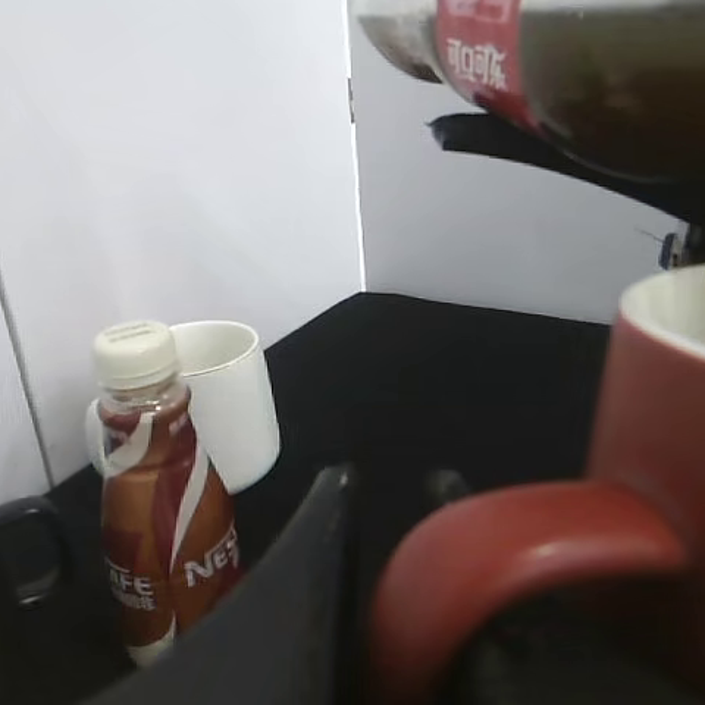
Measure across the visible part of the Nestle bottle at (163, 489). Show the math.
Physical size ≈ 5.0 cm
Endpoints: (103, 499), (221, 481)
Size in pixels = √((221 − 103)² + (499 − 481)²) = 119 px
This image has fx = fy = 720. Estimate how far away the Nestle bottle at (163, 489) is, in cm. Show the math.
Distance from the camera = focal length × physical size ÷ size in pixels = 720 × 5.0 ÷ 119 = 30.3 cm
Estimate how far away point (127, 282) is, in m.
0.51
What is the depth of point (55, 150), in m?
0.45
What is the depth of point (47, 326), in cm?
46.1
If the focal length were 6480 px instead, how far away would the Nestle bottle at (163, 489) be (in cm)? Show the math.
Distance from the camera = focal length × physical size ÷ size in pixels = 6480 × 5.0 ÷ 119 = 272.3 cm
